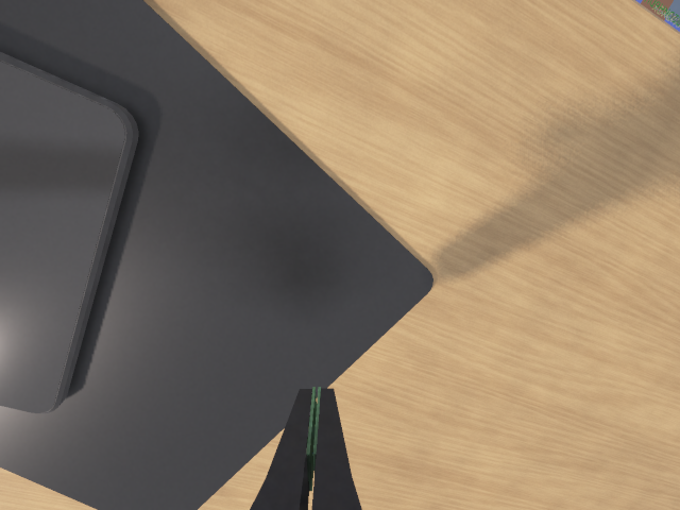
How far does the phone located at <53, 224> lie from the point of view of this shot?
I'd estimate 138 millimeters.
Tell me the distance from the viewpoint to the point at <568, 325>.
About 193 millimeters from the camera.
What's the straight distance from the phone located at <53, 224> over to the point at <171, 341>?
Estimated: 69 millimeters.
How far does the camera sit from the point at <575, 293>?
About 186 millimeters from the camera.
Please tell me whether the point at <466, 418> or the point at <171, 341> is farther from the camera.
That's the point at <466, 418>.
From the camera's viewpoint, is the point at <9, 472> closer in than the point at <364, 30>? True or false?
False.
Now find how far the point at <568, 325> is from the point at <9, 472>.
Roughly 308 millimeters in a straight line.
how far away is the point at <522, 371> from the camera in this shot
200 millimeters from the camera.
